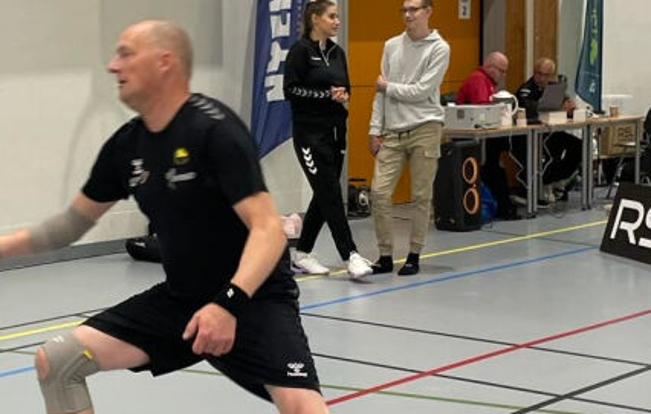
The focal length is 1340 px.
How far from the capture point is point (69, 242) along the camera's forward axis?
4.18m

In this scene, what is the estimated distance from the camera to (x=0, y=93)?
32.6ft

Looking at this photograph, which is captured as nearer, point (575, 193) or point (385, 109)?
point (385, 109)

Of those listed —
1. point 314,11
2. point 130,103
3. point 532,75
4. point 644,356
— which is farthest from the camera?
point 532,75

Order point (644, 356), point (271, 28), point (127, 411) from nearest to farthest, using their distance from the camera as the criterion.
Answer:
point (127, 411) → point (644, 356) → point (271, 28)

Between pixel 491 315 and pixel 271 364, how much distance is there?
179 inches

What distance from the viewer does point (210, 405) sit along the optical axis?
6022 mm

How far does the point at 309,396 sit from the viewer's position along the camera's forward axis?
374cm

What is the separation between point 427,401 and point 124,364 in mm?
2372

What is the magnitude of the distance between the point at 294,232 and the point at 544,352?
2.83 meters

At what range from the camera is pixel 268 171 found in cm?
1207

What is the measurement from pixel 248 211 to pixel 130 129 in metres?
0.56

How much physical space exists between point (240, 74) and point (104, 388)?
19.1 ft

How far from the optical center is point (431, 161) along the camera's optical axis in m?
9.37

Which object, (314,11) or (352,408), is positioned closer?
(352,408)

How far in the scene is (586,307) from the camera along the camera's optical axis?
835 centimetres

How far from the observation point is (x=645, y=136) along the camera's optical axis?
15279mm

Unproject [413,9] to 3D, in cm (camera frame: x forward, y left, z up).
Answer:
(903, -58, 131)

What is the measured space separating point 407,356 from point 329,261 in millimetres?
3389

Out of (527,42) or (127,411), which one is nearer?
(127,411)

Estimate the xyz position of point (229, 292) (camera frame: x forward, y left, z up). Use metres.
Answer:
(3.55, 0.25, -0.23)

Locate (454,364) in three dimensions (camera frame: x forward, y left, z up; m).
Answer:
(6.82, -0.65, -0.80)

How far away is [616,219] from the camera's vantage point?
10.4 metres
